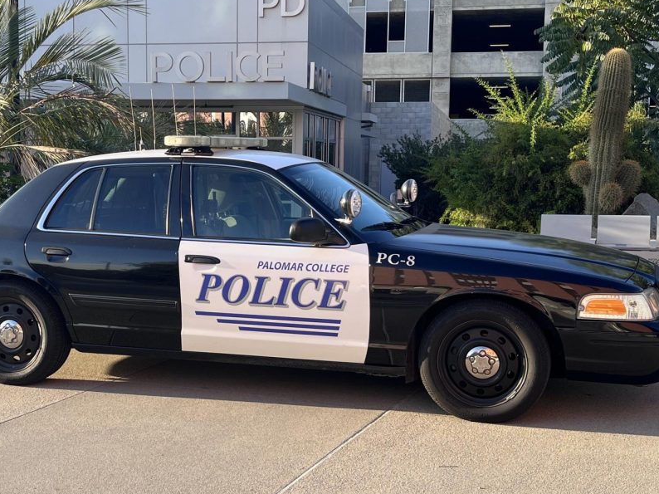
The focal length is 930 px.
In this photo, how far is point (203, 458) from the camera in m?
4.98

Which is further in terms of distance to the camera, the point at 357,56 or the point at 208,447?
the point at 357,56

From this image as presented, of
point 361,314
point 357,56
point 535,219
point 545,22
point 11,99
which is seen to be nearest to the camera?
point 361,314

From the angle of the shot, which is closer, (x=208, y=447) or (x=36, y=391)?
(x=208, y=447)

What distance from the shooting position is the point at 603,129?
42.8ft

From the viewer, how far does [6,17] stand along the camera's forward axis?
449 inches

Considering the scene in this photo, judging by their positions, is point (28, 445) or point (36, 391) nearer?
point (28, 445)

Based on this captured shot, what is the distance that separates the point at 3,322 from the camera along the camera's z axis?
6.38 meters

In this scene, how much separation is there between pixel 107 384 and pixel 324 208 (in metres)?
2.06

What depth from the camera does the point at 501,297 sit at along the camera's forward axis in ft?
18.4

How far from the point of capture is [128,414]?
5.80m

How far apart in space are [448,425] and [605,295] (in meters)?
1.20

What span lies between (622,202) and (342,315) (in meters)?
11.4

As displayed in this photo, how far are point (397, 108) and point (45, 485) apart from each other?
98.0ft

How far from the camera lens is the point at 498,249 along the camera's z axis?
5.88m

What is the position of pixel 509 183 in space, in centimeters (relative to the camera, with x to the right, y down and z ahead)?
(301, -106, 1593)

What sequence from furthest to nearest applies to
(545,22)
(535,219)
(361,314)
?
(545,22)
(535,219)
(361,314)

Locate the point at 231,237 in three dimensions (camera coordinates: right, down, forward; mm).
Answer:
(-639, -65, 6035)

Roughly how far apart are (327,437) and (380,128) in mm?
29159

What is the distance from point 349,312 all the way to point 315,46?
16.9m

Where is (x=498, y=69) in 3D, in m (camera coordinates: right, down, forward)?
(7.86, -8.29, 44.25)

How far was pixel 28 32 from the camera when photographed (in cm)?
1265

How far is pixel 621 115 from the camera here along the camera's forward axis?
43.2 ft
